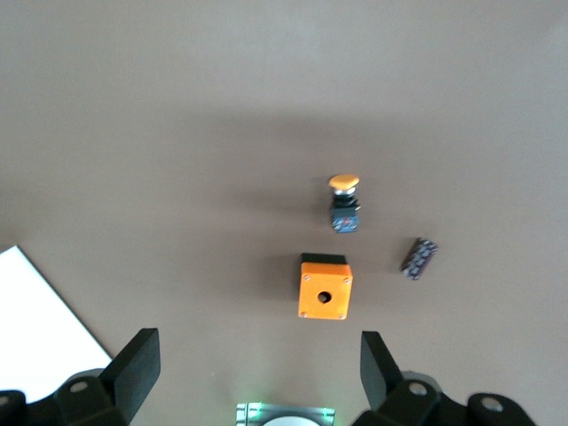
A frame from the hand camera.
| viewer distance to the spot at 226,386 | 66.7 cm |
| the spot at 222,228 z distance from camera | 53.5 cm |
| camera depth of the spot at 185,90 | 45.7 cm |
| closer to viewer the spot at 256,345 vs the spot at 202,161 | the spot at 202,161 |
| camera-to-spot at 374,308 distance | 58.7 cm |
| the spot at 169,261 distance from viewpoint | 56.0 cm |
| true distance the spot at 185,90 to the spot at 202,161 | 9.7 cm |
